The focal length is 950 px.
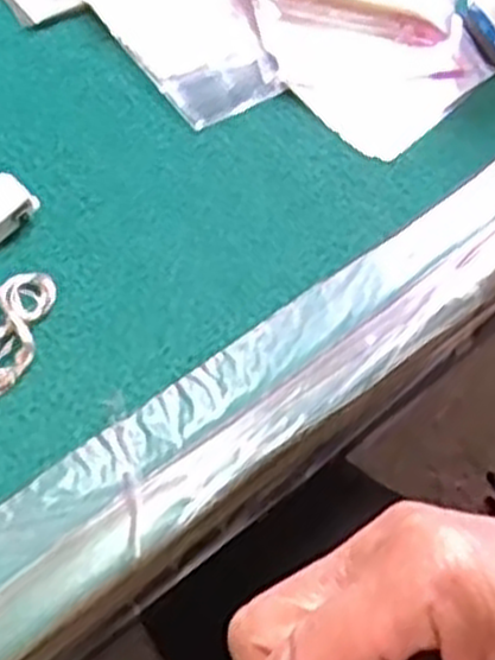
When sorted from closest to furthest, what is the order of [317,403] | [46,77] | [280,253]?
[317,403]
[280,253]
[46,77]

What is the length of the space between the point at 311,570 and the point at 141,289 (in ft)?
0.57

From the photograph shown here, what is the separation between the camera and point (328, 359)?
382 mm

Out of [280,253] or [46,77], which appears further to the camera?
[46,77]

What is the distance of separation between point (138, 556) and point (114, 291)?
0.11 metres

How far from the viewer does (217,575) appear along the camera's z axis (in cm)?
50.8

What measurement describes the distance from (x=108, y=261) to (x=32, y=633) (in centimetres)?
14.9

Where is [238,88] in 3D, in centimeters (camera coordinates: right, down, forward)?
(-0.5, -12.0, 46.3)

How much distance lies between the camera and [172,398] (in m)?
0.37

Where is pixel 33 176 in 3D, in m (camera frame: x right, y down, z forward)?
(-0.096, -0.070, 0.428)

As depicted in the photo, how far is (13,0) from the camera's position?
1.621ft

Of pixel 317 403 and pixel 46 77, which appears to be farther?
pixel 46 77

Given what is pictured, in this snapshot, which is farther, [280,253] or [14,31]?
[14,31]

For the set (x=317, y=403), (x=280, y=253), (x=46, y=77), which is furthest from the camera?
(x=46, y=77)

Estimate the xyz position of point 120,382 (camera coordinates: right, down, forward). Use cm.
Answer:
(-4.8, 1.9, 37.2)

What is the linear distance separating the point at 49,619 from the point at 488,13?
349 mm

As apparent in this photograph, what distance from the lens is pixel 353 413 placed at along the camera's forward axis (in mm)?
383

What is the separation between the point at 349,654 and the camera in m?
0.22

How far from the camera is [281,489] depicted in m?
0.37

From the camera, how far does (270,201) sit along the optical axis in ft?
1.39

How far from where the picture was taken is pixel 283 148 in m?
0.44

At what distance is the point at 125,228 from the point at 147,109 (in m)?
0.07

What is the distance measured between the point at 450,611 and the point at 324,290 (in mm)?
198
